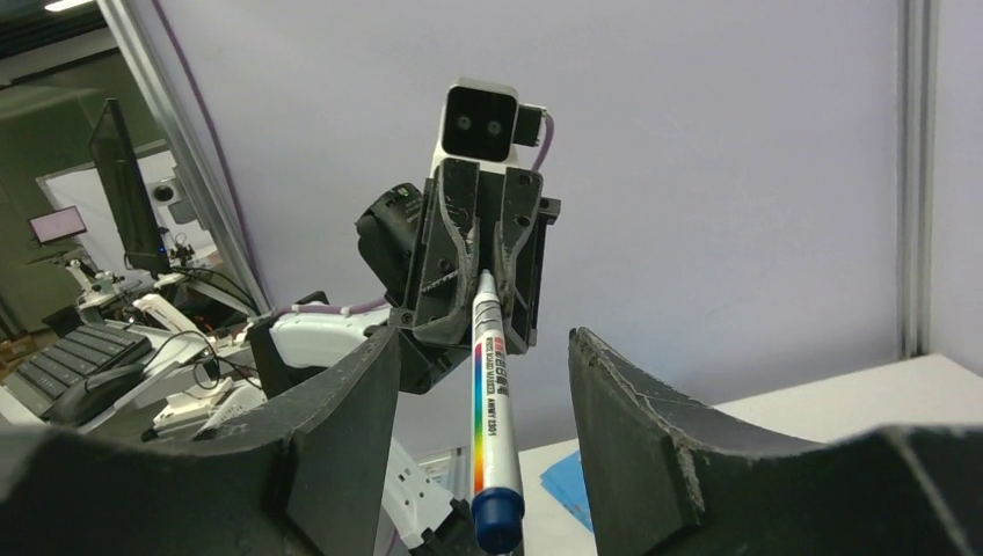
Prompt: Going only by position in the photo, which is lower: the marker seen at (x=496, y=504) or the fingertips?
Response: In the photo, the marker seen at (x=496, y=504) appears lower than the fingertips.

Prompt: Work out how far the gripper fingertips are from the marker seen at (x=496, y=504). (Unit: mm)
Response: I estimate 61mm.

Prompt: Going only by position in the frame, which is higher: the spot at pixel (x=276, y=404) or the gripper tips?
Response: In the frame, the gripper tips appear higher than the spot at pixel (x=276, y=404).

